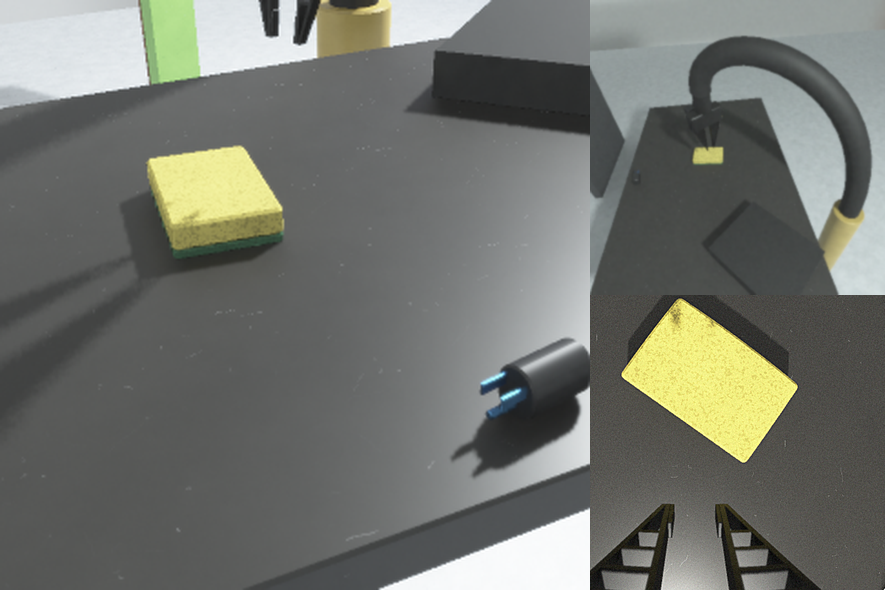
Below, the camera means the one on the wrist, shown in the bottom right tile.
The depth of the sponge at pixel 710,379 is 20.4 centimeters.
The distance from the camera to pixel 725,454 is 23.8 centimeters.
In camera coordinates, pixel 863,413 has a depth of 26.0 centimeters.
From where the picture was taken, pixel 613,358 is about 21.1 centimeters away.
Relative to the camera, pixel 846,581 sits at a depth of 28.4 centimeters.
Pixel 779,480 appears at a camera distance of 25.1 centimeters.
